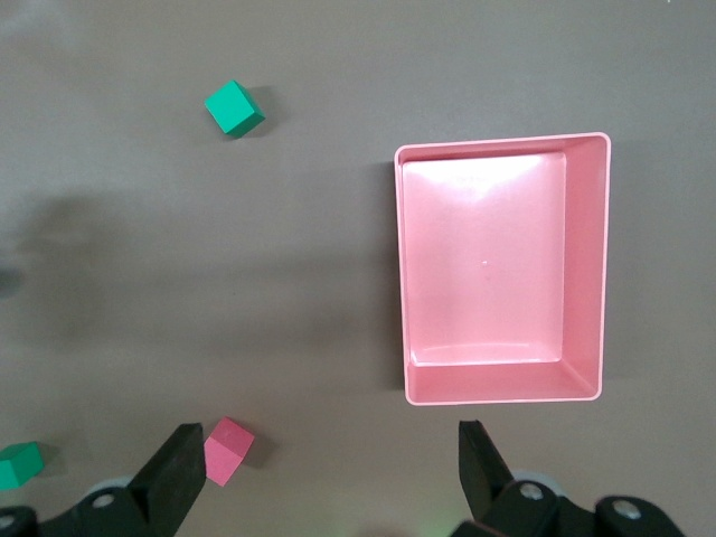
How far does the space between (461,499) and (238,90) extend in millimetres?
689

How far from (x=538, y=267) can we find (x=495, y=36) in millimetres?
315

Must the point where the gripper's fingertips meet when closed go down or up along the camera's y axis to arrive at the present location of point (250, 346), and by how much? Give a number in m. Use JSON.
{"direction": "down", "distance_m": 0.057}

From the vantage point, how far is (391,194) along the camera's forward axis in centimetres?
60.6

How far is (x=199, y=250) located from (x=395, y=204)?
0.30 m

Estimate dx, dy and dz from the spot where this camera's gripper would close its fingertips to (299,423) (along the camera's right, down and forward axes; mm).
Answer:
(-86, 182, 518)

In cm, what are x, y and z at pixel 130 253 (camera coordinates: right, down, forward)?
(-34.7, -2.6, 64.8)

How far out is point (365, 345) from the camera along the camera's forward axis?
650 millimetres

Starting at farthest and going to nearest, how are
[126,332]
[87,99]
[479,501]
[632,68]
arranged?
[126,332] → [87,99] → [632,68] → [479,501]

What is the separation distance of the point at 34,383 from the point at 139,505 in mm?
773

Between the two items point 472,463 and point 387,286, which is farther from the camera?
point 387,286

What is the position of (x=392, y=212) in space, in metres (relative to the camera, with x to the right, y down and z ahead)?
(0.044, -0.082, 0.610)

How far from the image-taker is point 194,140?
2.003 ft

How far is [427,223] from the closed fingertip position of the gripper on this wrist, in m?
0.47

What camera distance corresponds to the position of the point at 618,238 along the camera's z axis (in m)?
0.59

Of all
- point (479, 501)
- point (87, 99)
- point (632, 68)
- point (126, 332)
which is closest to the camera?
point (479, 501)

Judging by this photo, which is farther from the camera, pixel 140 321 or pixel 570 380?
pixel 140 321

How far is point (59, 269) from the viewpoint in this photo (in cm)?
66.1

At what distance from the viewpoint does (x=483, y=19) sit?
55.5 centimetres

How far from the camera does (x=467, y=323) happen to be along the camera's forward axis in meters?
0.63

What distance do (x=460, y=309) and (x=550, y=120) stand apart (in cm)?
28.4

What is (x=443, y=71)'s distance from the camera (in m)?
0.57

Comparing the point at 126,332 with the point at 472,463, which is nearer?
the point at 472,463

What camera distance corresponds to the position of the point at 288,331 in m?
0.66

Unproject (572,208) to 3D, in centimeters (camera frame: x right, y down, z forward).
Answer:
(28.4, -8.3, 57.8)

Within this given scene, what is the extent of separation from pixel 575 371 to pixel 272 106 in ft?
1.82

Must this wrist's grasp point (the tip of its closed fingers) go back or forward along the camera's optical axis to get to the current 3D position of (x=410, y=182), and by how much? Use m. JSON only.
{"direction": "forward", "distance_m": 0.436}
